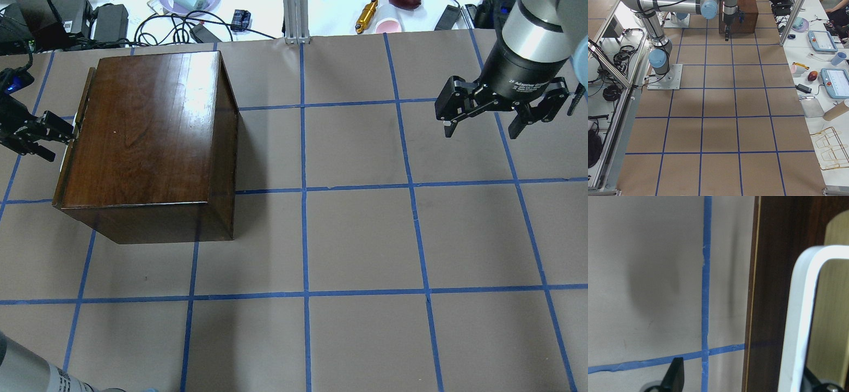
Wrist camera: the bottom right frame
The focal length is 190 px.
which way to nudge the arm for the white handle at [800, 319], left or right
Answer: right
